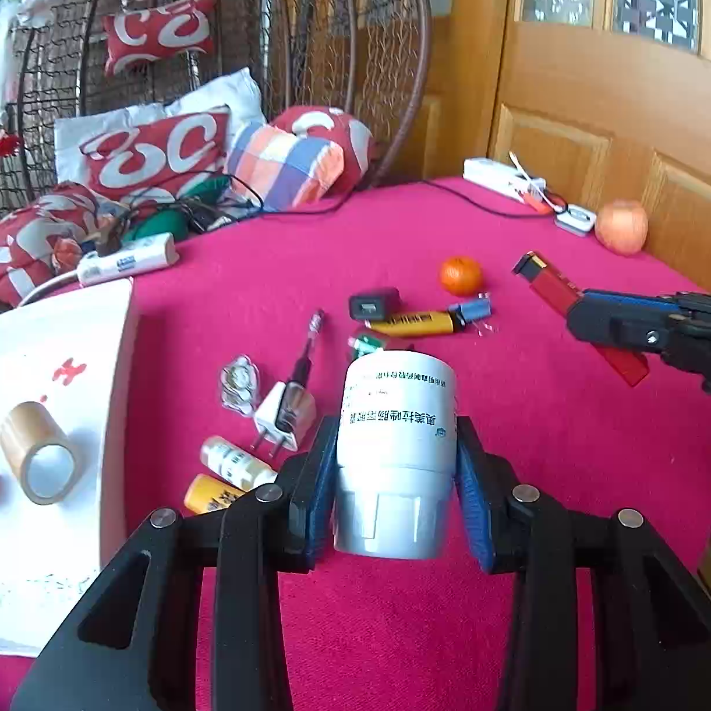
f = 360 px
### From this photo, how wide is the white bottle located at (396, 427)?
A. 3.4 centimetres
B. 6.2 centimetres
A

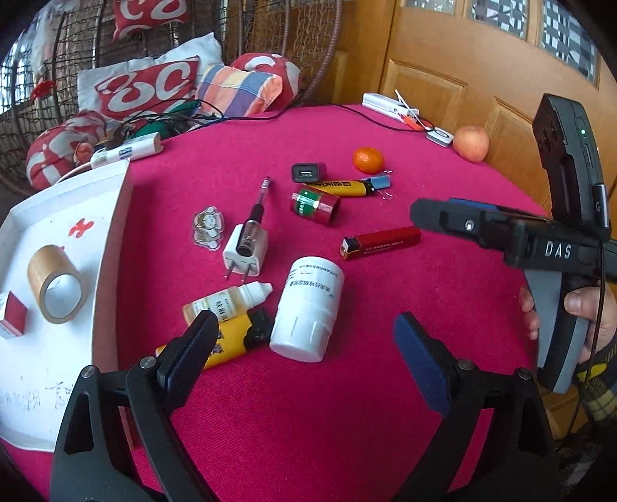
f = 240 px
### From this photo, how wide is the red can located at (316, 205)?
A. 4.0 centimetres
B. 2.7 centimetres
B

